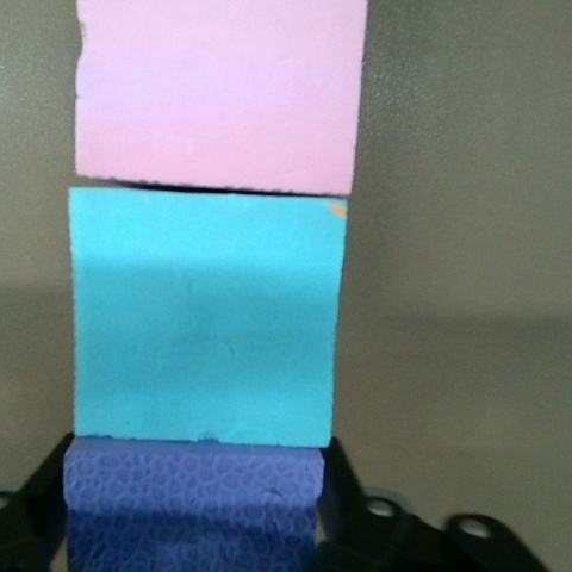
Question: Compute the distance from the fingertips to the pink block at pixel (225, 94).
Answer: roughly 0.124 m

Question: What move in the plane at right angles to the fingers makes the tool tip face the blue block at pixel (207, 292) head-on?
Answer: 0.005 m to the right and 0.067 m up to line up with the blue block at pixel (207, 292).

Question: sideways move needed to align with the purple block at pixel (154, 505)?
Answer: Looks like 0.008 m to the left.

